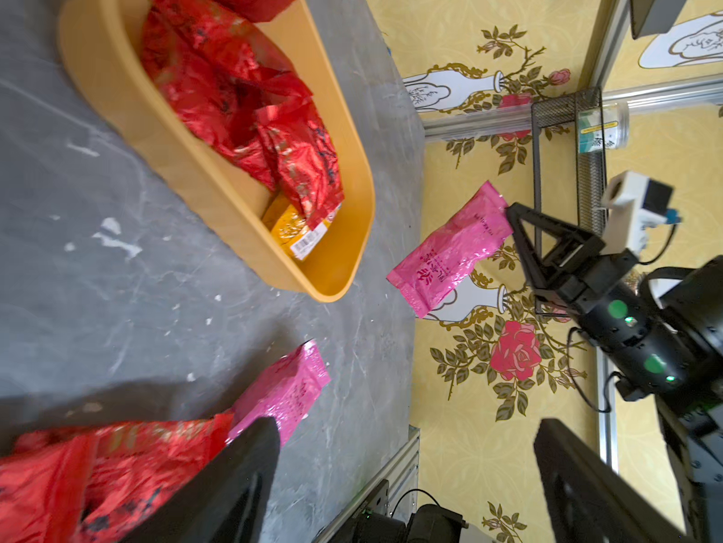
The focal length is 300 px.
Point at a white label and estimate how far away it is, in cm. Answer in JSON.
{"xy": [302, 247], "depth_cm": 29.8}
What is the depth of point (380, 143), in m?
0.532
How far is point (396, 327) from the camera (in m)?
0.603
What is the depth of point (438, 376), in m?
0.751
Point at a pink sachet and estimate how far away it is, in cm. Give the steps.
Location: (428, 274)
Edge pixels: (404, 297), (505, 202)
Size in pixels = √((505 − 404)² + (297 − 202)²) = 139 px
Real size ≈ 13.2 cm
Depth = focal length × real size / size in pixels = 300 × 13.2 / 139 = 28.5 cm
